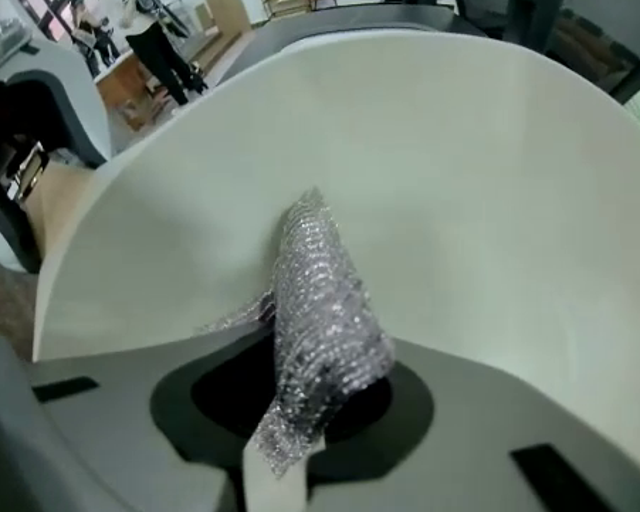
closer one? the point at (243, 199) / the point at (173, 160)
point at (173, 160)
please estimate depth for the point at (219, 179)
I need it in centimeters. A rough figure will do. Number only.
8
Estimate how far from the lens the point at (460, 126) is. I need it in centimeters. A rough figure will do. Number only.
9
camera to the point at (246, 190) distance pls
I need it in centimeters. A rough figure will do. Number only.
9
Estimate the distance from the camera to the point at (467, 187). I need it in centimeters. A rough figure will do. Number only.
10
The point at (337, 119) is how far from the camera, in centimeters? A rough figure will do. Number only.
9
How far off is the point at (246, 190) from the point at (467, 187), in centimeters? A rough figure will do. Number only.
12
